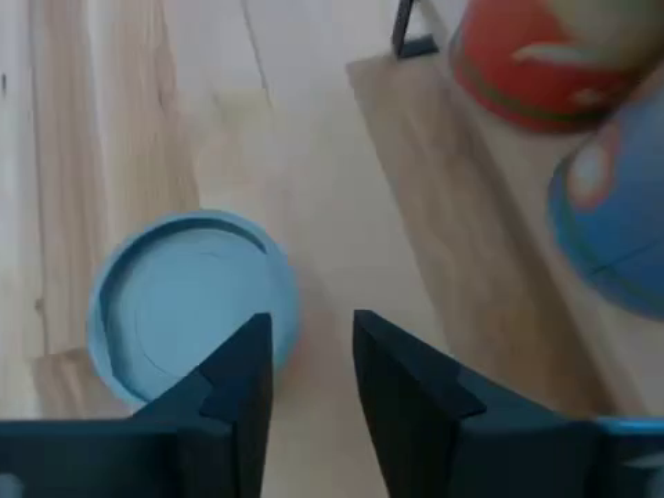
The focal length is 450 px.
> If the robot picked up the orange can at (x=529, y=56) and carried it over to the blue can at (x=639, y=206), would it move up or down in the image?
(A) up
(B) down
B
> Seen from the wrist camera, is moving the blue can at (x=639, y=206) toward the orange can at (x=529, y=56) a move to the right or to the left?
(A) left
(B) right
A
